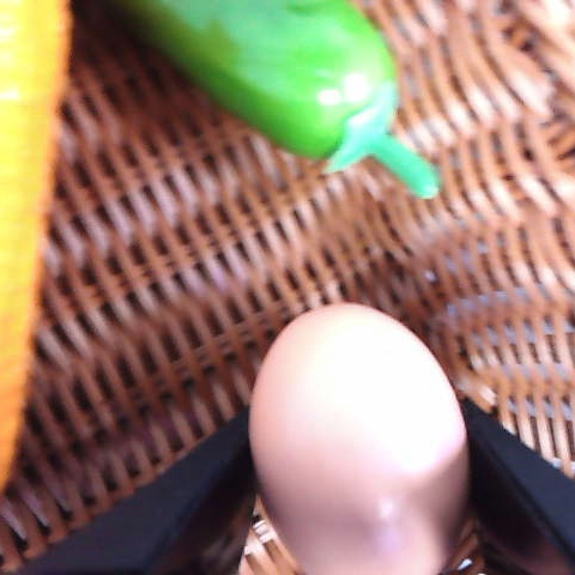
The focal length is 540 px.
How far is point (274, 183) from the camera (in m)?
0.137
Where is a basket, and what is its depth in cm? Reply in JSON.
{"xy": [554, 278], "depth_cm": 11.9}
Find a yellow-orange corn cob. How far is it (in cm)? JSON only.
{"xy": [19, 35], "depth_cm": 8.7}
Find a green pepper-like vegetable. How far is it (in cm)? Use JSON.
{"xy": [303, 68], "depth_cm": 10.3}
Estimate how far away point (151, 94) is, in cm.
12.7
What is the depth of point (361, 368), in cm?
9.6
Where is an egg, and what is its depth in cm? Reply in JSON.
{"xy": [359, 442], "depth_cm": 8.9}
